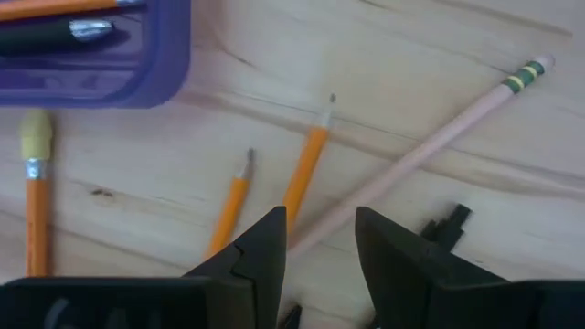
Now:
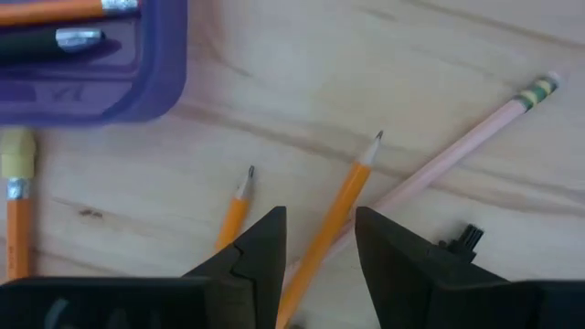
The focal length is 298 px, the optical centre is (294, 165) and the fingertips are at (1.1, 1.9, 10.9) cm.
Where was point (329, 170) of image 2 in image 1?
[323, 152]
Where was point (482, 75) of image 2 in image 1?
[470, 61]
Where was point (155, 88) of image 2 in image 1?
[159, 75]
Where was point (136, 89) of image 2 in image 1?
[139, 76]
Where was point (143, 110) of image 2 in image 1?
[148, 96]
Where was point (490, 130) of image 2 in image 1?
[478, 114]
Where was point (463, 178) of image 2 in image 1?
[453, 160]
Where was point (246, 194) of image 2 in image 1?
[246, 174]
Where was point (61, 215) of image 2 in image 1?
[76, 194]
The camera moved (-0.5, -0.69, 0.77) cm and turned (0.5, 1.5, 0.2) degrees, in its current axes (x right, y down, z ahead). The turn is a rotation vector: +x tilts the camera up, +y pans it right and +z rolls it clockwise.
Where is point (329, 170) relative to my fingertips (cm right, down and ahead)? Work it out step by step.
In image 1: (323, 152)
Lens distortion: small
With the camera's turn undone = (323, 152) rotated by (-0.5, -1.5, -0.2) degrees = (315, 155)
Shift in y = 155 − 170 = -15 px
Pixels from centre = 155 − 165 = -10 px
Depth = (focal length × move down − pixels from centre × move ahead) / shift = (298 × (-0.69) − (-10) × 0.77) / (-15) = (-205.62 − (-7.7)) / (-15) = -197.92 / (-15) = 13.2 cm
Right of the camera = (x − centre x) × depth / focal length = (329 − 294) × 13.2 / 298 = 1.6 cm
Down from the camera = (y − centre y) × depth / focal length = (170 − 165) × 13.2 / 298 = 0.2 cm
Offset = (right, down, depth) − fingertips = (1.6, 0.2, 13.2) − (1.1, 1.9, 10.9) = (0.5, -1.7, 2.3) cm
Between the fingers? no
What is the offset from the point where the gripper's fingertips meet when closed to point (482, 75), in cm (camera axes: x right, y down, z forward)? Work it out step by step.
In image 1: (470, 61)
Lens distortion: small
With the camera's turn undone = (470, 61) rotated by (-0.5, -1.5, -0.2) degrees = (459, 65)
Shift in x = 459 − 482 = -23 px
Pixels from centre = 459 − 294 = 165 px
Depth = (focal length × move right − pixels from centre × move ahead) / shift = (298 × (-0.5) − 165 × 0.77) / (-23) = (-149 − 127.05) / (-23) = -276.05 / (-23) = 12.0 cm
Right of the camera ≈ 7.7 cm
Down from the camera ≈ -3.7 cm
Offset = (right, down, depth) − fingertips = (7.7, -3.7, 12.0) − (1.1, 1.9, 10.9) = (6.6, -5.6, 1.1) cm
Between the fingers? no
